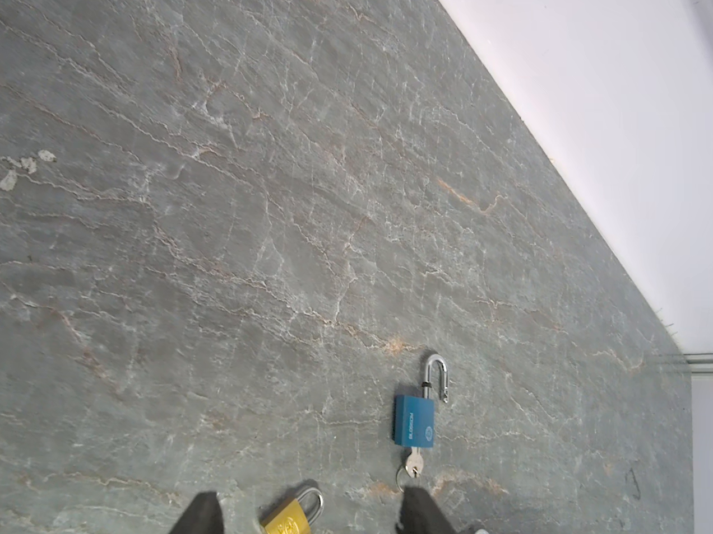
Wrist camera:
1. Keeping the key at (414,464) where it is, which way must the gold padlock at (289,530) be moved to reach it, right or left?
right
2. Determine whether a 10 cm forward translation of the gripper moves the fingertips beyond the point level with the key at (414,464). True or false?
False.
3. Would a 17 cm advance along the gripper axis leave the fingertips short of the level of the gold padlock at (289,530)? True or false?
False.
